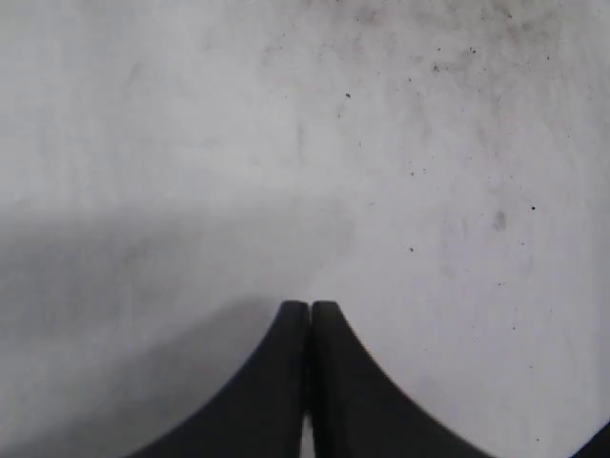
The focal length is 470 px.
Q: Next: depth of the spot at 370,214 minus depth of the spot at 141,336. Report lengths in millimetres. Just the number.
A: 58
Q: Next: depth of the spot at 240,205 minus depth of the spot at 97,322. Report lengths in millimetres. Just the number.
A: 31
Q: Next: depth of the spot at 484,399 minus depth of the spot at 196,34. Report lengths in millimetres. Just the number.
A: 48
Q: Can you estimate how far the spot at 196,34 is from the spot at 240,205, in millimetres? Just the number.
A: 58
Q: Report the depth value at the spot at 424,94. Report lengths in millimetres. Just the number.
A: 220
